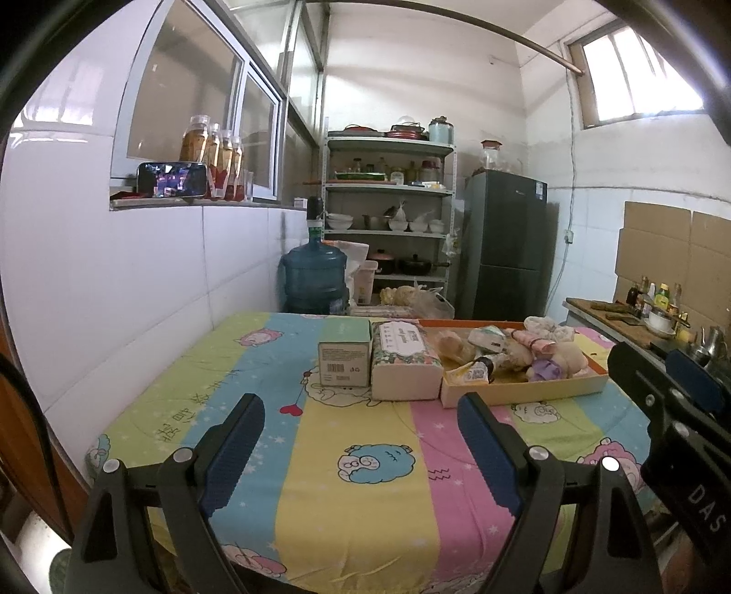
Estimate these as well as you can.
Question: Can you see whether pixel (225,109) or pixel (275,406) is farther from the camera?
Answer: pixel (225,109)

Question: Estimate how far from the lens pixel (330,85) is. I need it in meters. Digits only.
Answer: 1.89

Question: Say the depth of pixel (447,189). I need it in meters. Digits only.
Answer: 1.93

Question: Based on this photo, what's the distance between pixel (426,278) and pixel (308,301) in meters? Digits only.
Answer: 1.25

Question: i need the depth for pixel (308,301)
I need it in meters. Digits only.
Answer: 1.15

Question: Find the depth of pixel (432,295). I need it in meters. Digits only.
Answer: 1.28

